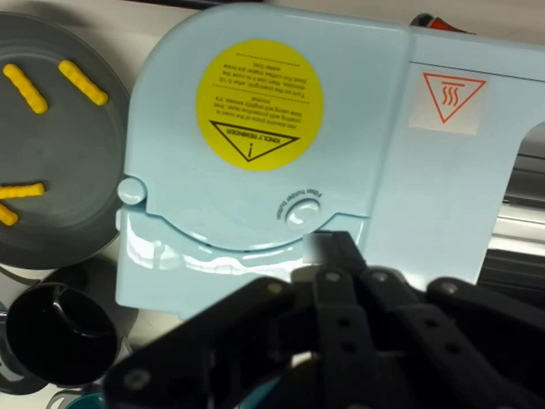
Question: Tell me the distance between the camera and the grey dish at column 59, row 147.
A. 27.5 cm
B. 42.9 cm
Answer: B.

Question: If you measured from the camera, how much farther would the black pot at column 59, row 341 be than the round filter holder button at column 304, row 213?
A. 23.9 cm
B. 12.8 cm
Answer: A.

Question: distance camera pixel column 167, row 273
A. 110.0 cm
B. 23.8 cm
C. 11.1 cm
D. 51.2 cm
Answer: B.

Question: Can you tell how far the yellow oval label at column 260, row 105 is from the camera?
A. 21.3 cm
B. 13.9 cm
Answer: A.

Question: what depth is pixel column 495, row 157 at
A. 45.0 cm
B. 22.2 cm
Answer: B.

